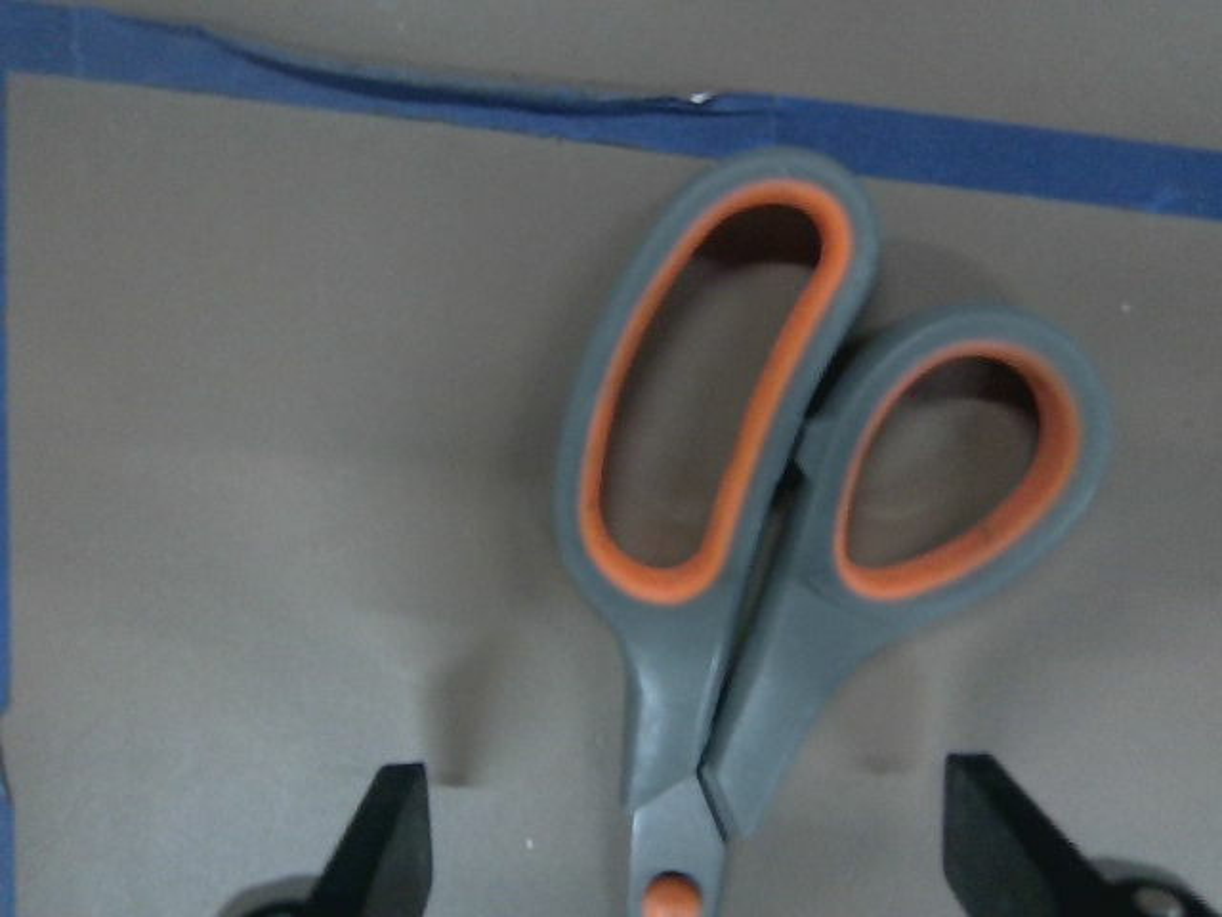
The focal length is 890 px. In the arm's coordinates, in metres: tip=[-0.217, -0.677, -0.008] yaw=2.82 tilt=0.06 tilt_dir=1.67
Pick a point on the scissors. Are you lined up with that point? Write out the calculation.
Scissors: at (715, 726)
Spot straight below the gripper: (680, 781)
Error right in the picture ~ 0.004 m
Error up in the picture ~ 0.017 m
Picture right, in the arm's axes = (cos(yaw), sin(yaw)) = (cos(2.82), sin(2.82)) = (-0.949, 0.316)
Picture up, in the arm's axes = (-sin(yaw), cos(yaw)) = (-0.316, -0.949)
Move = error right * picture right + error up * picture up = 0.004 * (-0.949, 0.316) + 0.017 * (-0.316, -0.949) = (-0.009, -0.015) m
Goal = tip + move = (-0.217, -0.677) + (-0.009, -0.015) = (-0.226, -0.692) m
Length of the move = sqrt((-0.009)**2 + (-0.015)**2) = 0.017 m
Lined up (within 0.02 m)? 0.017 < 0.02, so yes
